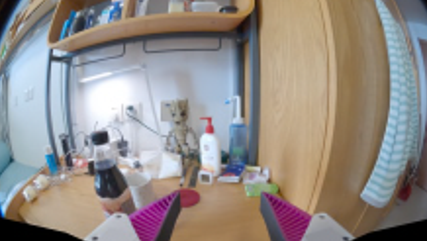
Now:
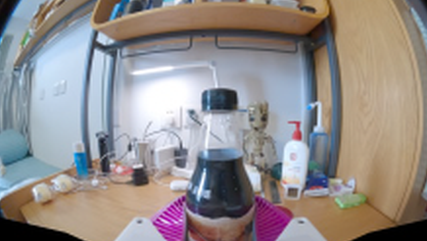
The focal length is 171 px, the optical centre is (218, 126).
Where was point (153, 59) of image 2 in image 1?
[99, 63]
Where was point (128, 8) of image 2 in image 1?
[74, 26]
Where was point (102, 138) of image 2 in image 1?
[64, 139]
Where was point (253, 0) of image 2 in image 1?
[171, 10]
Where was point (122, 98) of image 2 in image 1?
[77, 100]
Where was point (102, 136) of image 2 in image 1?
[63, 137]
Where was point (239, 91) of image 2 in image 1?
[170, 86]
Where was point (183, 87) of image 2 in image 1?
[122, 86]
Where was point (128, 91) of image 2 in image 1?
[81, 93]
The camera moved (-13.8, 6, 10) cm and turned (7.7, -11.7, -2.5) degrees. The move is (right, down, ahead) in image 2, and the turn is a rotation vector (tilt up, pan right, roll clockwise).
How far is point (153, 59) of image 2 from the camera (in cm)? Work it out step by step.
Match in image 1: (99, 63)
Lens distortion: too large to triangulate
Depth by eye ≈ 66.8 cm
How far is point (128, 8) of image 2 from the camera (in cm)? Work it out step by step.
Match in image 1: (74, 26)
Lens distortion: too large to triangulate
Depth by eye ≈ 42.3 cm
